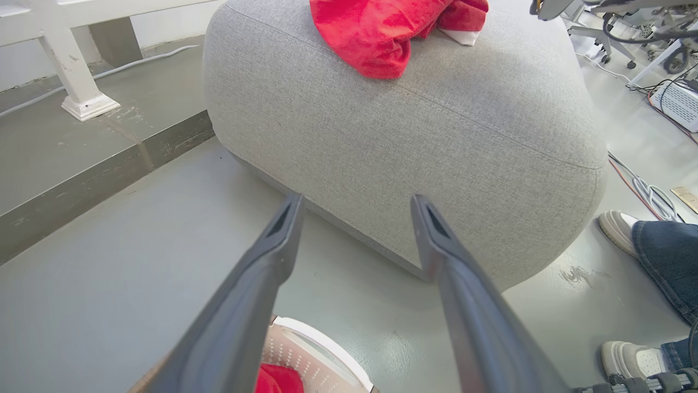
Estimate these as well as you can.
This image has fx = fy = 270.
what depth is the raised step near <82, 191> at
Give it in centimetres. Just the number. 40.7
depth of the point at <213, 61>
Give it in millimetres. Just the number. 357
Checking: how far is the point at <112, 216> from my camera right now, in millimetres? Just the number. 431
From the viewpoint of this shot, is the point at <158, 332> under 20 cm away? Nope.
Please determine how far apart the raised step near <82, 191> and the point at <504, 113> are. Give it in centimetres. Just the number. 60.5
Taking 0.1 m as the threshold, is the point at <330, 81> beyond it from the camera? Yep.
